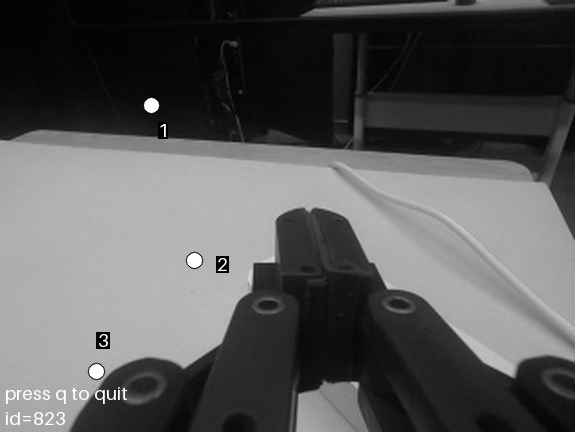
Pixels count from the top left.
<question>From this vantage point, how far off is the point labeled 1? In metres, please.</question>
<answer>1.66</answer>
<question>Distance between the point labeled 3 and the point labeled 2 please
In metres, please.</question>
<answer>0.11</answer>
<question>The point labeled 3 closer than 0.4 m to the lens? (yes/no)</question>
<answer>Yes</answer>
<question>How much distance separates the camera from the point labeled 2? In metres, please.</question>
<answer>0.32</answer>
